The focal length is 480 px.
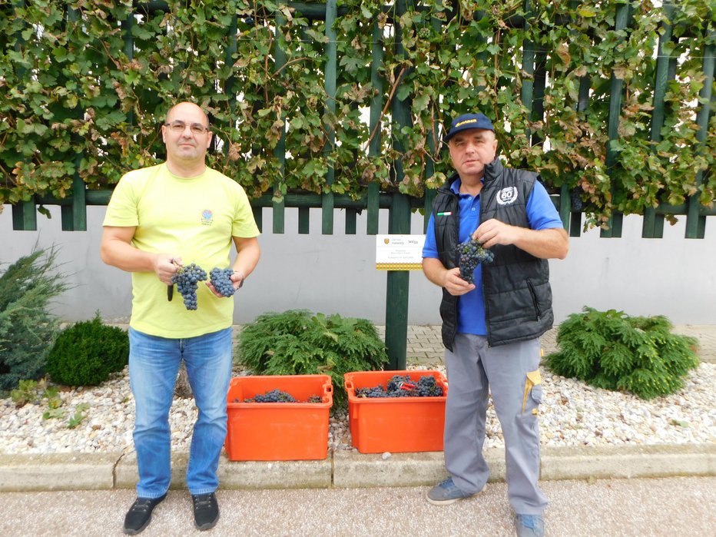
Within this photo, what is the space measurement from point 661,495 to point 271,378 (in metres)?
2.31

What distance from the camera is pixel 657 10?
331 cm

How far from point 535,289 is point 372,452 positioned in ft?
4.45

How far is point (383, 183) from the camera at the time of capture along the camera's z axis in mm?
3447

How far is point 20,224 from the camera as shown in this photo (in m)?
3.56

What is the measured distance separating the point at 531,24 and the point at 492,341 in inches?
92.8

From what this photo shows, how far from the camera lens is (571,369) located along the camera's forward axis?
12.7 ft

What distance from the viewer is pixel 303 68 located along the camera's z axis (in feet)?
10.6

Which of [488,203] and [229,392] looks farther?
[229,392]

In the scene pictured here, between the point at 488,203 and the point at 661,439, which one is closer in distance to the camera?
the point at 488,203

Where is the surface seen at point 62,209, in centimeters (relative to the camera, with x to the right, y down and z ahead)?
(-217, -43, 353)

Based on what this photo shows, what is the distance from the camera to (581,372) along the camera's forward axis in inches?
151

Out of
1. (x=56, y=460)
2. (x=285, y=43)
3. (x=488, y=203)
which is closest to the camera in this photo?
(x=488, y=203)

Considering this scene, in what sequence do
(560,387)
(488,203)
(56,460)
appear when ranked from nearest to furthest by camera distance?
(488,203) → (56,460) → (560,387)

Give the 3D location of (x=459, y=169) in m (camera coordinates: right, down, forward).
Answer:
(0.50, -0.49, 2.35)

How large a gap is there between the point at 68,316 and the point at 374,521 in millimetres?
4950

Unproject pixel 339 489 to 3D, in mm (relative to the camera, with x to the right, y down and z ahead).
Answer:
(-101, 1235, 2676)

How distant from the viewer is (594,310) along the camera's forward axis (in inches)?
159

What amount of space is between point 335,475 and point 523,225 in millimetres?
1696

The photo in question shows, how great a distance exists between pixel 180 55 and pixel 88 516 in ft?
9.06

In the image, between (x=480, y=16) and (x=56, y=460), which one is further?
(x=480, y=16)

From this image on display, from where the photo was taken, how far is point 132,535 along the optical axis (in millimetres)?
2285

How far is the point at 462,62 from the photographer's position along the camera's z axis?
3.25m
